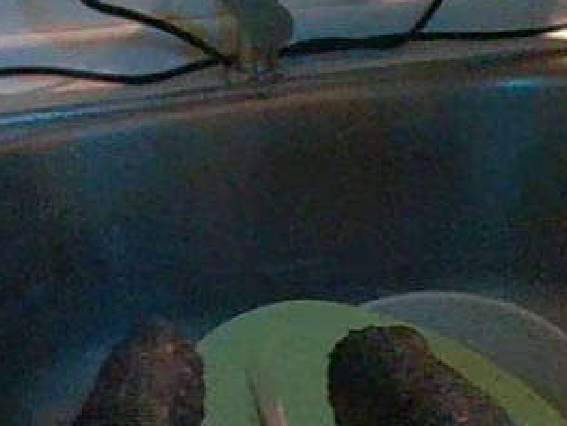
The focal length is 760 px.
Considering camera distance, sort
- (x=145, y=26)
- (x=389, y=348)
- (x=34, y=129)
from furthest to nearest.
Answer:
(x=145, y=26) → (x=34, y=129) → (x=389, y=348)

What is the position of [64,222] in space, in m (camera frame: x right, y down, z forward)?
(-0.131, 0.006, 0.446)

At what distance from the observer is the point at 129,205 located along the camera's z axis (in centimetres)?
47.0

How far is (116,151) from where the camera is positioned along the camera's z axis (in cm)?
45.8

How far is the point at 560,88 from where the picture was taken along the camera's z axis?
54.8cm

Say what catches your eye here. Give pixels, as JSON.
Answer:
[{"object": "green plate", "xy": [326, 425]}]

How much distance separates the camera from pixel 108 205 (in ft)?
1.519

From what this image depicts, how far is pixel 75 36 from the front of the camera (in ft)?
1.700

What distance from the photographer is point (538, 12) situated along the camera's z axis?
2.175ft

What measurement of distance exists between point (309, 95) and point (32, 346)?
236 mm

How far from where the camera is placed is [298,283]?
53.7 cm

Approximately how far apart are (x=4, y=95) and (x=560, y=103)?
370 mm

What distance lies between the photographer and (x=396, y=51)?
613 mm

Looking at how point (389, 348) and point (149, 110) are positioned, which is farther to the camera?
point (149, 110)

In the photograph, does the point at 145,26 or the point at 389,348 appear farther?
the point at 145,26

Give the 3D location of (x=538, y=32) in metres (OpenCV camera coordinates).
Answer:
(0.204, -0.144, 0.664)

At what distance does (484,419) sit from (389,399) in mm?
12
